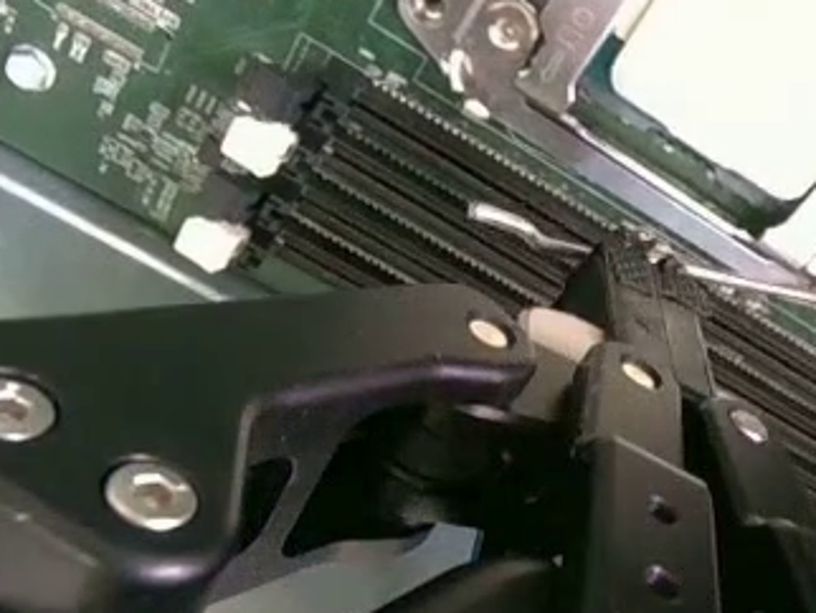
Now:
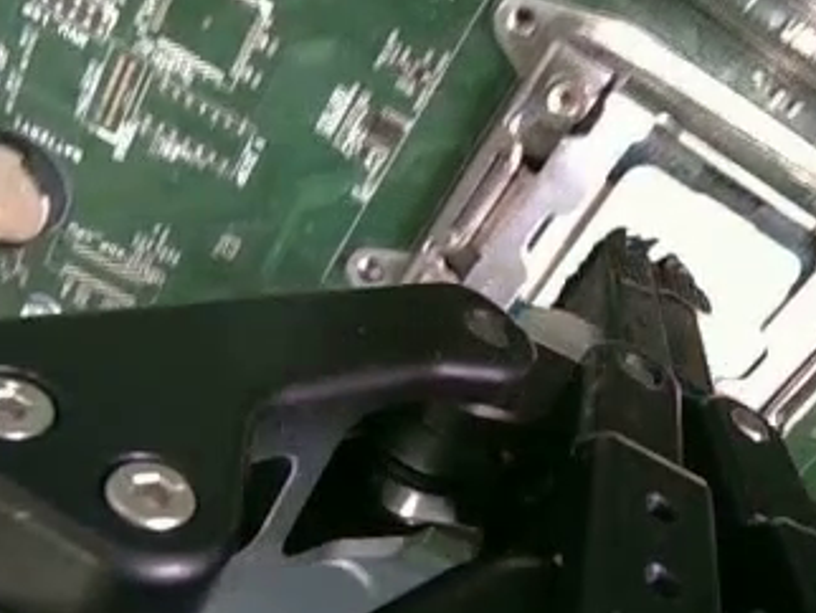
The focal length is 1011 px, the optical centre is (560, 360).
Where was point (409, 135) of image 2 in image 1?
out of view
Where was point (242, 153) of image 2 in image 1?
out of view
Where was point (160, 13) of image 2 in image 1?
out of view
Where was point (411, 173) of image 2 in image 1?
out of view
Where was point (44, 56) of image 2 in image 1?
out of view
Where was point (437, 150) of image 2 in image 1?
out of view
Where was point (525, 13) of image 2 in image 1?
out of view
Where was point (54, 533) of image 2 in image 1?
on the gripper
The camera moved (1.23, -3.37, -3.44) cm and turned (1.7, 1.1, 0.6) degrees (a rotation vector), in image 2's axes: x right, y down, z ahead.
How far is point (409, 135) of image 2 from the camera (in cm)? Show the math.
Match in image 1: out of view, so can't triangulate
Depth ≈ 18.2 cm
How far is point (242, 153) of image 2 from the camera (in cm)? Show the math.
Match in image 1: out of view, so can't triangulate
Depth ≈ 18.5 cm
